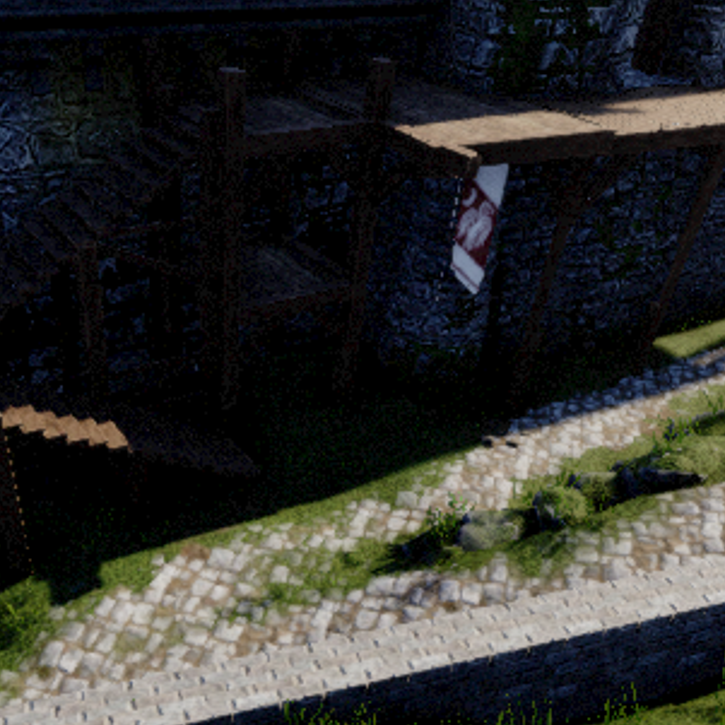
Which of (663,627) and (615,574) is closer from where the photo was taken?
(663,627)

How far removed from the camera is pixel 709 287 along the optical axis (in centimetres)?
2359

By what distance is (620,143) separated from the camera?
16198 mm

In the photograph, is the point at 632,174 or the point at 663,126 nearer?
the point at 663,126

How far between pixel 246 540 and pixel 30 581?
377cm

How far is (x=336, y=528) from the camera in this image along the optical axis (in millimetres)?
14022

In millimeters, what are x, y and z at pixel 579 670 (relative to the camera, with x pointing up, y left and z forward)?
(-2869, -1977, 7032)

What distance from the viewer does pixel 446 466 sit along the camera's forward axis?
52.3 ft

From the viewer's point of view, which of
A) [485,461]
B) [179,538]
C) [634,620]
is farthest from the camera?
[485,461]

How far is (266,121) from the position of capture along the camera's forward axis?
1456cm

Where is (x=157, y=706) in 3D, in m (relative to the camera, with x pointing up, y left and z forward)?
(-2.64, 1.56, 5.42)

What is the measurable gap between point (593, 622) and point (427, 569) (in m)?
5.95

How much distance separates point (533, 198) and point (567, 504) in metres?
8.30

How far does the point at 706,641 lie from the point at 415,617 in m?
4.89

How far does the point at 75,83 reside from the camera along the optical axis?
14620 mm

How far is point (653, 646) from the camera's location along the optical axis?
7.29 meters

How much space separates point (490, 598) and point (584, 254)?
36.4ft

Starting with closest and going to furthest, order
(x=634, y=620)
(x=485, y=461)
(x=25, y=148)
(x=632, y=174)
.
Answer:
(x=634, y=620)
(x=25, y=148)
(x=485, y=461)
(x=632, y=174)

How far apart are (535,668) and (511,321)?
1368cm

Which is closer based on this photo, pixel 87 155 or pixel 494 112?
pixel 87 155

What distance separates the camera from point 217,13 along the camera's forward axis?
1531 cm

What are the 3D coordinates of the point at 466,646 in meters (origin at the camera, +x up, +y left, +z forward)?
(-2.43, -0.87, 6.39)

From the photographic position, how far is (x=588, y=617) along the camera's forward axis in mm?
6890
